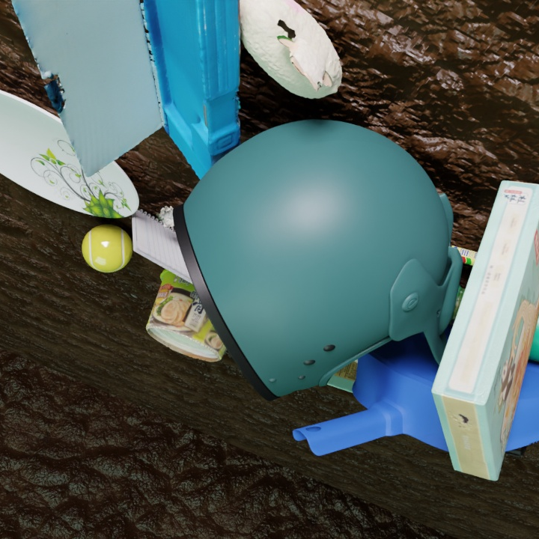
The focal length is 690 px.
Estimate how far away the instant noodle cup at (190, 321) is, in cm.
101.3
